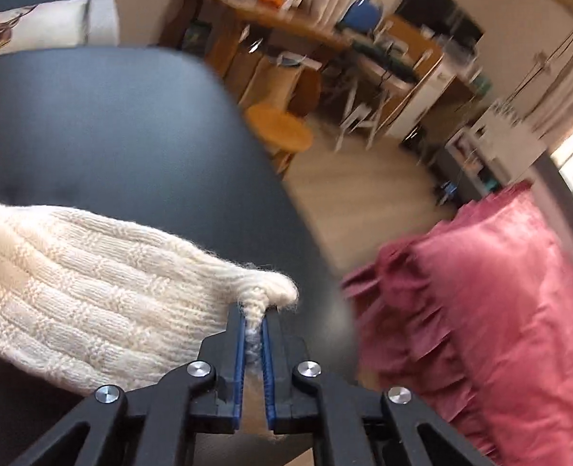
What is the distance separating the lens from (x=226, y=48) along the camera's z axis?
762mm

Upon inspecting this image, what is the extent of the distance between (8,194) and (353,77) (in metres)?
1.371

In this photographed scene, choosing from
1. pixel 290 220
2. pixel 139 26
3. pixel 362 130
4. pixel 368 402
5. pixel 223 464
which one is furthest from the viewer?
pixel 362 130

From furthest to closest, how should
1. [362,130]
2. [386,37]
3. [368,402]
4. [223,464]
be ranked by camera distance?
1. [362,130]
2. [386,37]
3. [223,464]
4. [368,402]

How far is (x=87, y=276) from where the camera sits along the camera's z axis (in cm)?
12.2

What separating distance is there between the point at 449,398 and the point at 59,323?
1.871ft

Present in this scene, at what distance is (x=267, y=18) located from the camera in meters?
0.681

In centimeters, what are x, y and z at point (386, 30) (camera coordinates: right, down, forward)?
(63.0, -118.4, 138.0)

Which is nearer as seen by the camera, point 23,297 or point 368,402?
point 368,402

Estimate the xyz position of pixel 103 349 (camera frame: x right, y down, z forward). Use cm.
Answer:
(-8.2, 5.4, 10.8)

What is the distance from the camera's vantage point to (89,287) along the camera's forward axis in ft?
0.390

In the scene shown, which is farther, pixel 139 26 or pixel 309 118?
pixel 309 118

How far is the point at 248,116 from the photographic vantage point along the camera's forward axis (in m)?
0.889

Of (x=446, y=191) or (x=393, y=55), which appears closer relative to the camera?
(x=393, y=55)

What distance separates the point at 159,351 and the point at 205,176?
0.586 ft

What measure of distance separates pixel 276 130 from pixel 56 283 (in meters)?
0.889

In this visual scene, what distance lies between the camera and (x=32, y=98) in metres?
0.208

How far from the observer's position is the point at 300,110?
3.735ft

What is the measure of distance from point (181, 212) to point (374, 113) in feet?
4.828

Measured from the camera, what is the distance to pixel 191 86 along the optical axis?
1.106ft

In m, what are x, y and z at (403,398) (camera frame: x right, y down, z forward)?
(0.033, 0.044, 0.066)

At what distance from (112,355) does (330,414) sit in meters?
0.102

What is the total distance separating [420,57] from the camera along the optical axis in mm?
1323
